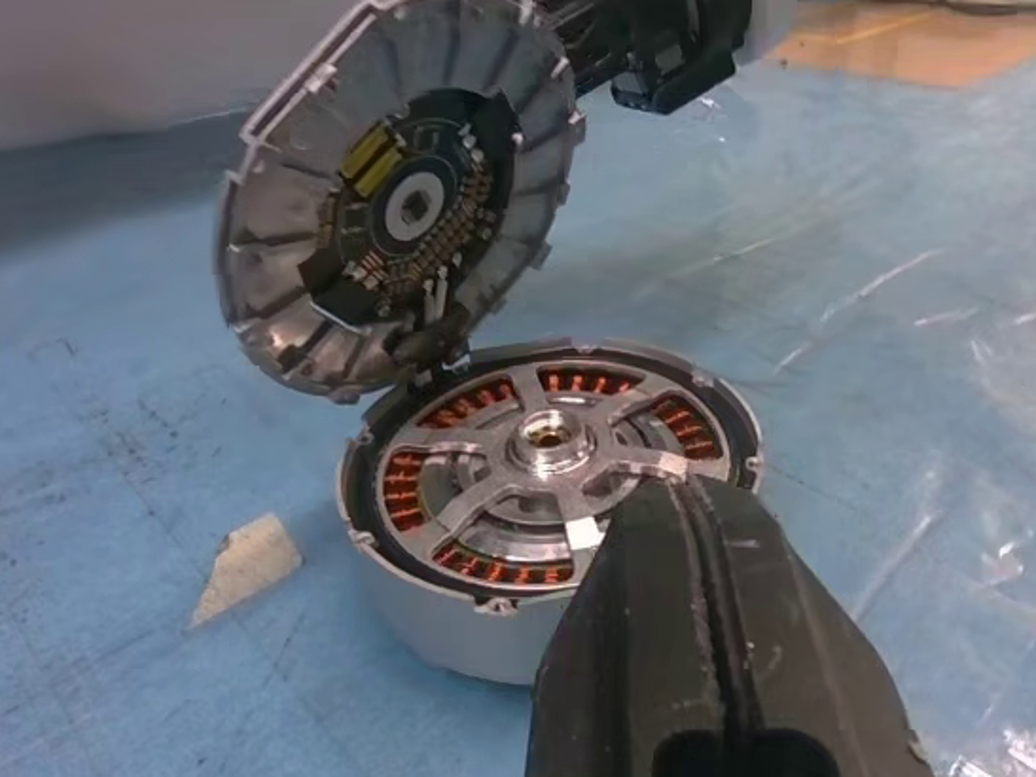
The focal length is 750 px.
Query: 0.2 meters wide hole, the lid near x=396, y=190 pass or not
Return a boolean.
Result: true
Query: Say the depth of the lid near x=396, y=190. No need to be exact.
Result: approximately 0.15 meters
